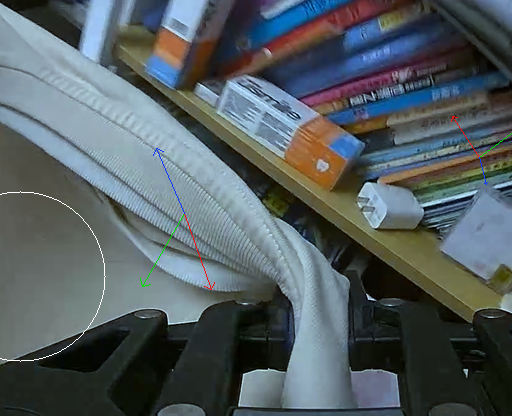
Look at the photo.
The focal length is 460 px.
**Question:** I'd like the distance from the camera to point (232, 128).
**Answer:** 45.7 centimetres

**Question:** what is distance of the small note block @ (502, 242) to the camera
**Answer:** 39.2 centimetres

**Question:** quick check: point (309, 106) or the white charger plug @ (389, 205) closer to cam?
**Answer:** the white charger plug @ (389, 205)

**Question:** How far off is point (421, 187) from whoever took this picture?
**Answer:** 43.9 centimetres

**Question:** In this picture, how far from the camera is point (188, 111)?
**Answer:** 47.2 centimetres

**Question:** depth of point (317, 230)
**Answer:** 45.0 centimetres

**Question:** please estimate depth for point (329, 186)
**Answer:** 43.4 centimetres

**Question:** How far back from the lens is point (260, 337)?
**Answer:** 9.1 centimetres

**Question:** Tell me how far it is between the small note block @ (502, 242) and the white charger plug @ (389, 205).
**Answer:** 11.7 centimetres

